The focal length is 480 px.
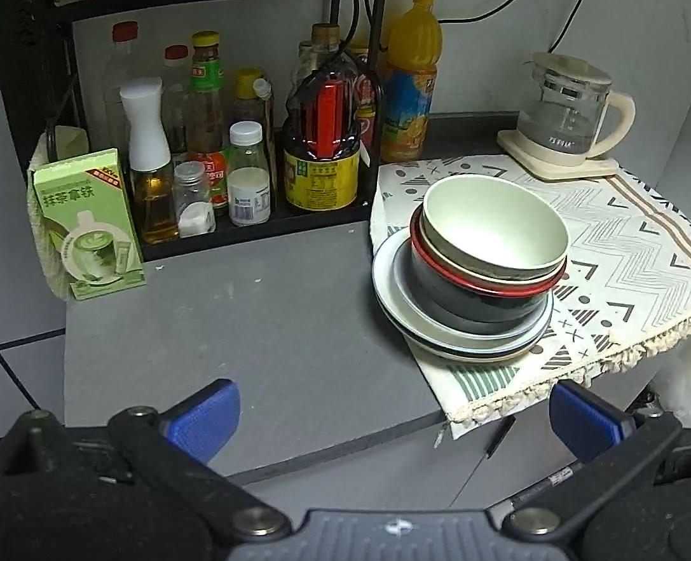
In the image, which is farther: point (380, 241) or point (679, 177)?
point (679, 177)

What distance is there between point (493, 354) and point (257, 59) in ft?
1.630

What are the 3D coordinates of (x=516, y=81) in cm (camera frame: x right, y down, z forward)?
(32.4, -38.7, 81.4)

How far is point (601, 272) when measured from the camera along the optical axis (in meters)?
0.581

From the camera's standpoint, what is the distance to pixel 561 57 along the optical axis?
697mm

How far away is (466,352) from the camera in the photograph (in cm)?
42.5

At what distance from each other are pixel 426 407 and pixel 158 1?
0.472m

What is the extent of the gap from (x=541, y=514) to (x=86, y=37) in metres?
0.680

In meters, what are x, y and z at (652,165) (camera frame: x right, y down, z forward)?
(0.907, -0.342, 1.164)

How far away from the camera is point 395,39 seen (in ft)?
2.053

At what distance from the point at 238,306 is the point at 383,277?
161 millimetres

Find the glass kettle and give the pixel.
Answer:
(569, 114)

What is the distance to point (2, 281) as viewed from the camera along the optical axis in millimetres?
700

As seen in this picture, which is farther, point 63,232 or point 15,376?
point 15,376

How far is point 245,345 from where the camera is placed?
0.469 metres

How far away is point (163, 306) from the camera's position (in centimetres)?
50.0

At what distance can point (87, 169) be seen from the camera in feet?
1.308

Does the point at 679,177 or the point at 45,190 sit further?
the point at 679,177
